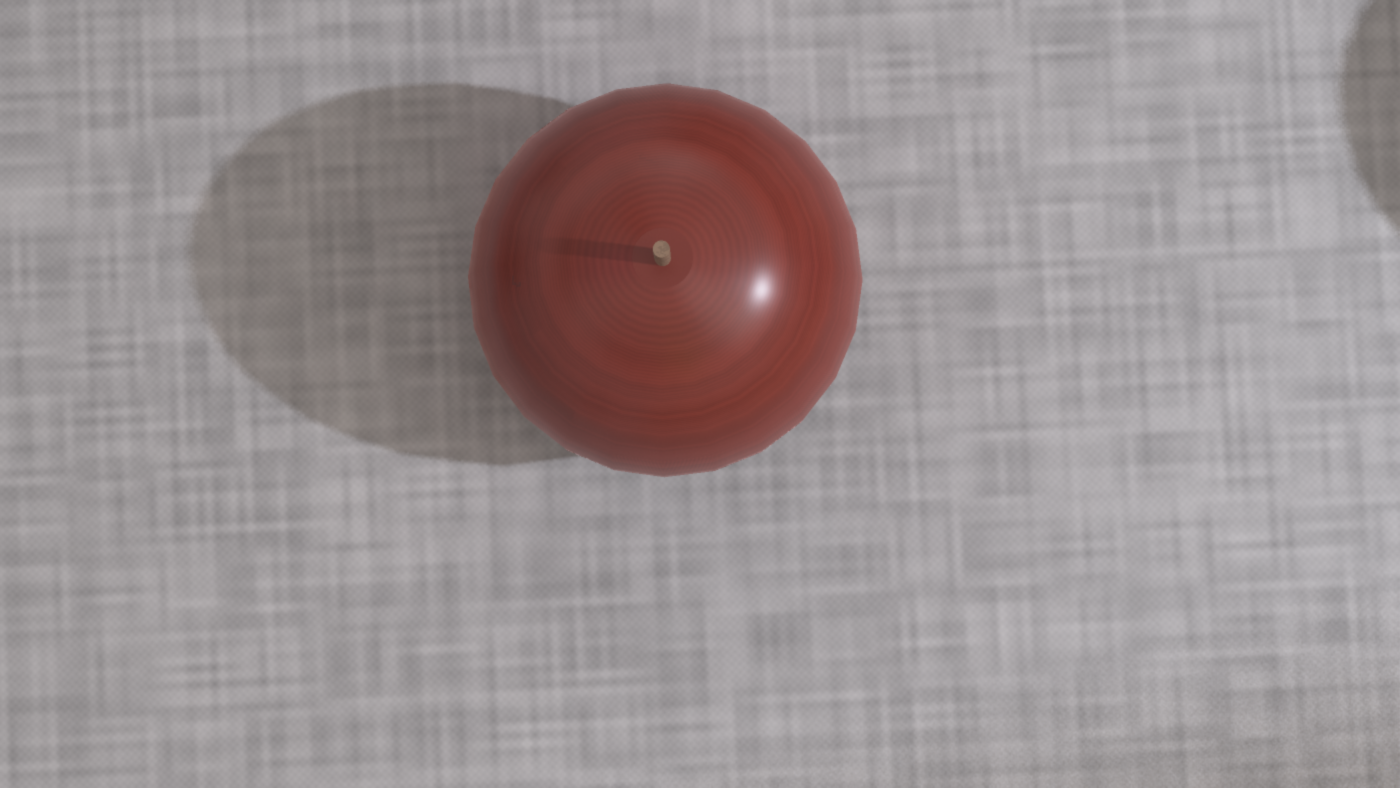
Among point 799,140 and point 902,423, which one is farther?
point 902,423

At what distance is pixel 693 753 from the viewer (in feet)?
1.329

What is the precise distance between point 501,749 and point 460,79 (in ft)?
0.389

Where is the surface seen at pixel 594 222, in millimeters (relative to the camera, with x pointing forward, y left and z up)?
(354, 16, 26)

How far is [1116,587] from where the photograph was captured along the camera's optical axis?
40.7cm

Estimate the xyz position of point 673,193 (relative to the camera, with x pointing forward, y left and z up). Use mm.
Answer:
(354, 4, 31)

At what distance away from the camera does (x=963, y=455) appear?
0.409m

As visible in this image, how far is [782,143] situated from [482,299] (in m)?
0.053

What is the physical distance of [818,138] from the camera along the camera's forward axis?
41.3 cm

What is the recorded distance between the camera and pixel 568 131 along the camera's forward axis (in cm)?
36.4

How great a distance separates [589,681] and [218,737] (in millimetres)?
65

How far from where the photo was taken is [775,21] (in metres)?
0.414

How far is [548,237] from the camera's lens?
1.169 feet

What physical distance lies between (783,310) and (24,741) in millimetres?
158

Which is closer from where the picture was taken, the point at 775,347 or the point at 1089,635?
the point at 775,347

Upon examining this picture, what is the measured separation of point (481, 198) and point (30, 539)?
0.099 meters

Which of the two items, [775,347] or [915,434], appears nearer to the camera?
[775,347]

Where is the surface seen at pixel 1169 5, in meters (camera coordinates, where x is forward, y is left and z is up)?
(0.414, -0.084, 0.069)

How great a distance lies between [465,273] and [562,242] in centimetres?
6.0

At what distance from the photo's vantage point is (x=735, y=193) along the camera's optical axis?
1.165ft

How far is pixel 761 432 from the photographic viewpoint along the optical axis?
1.206ft
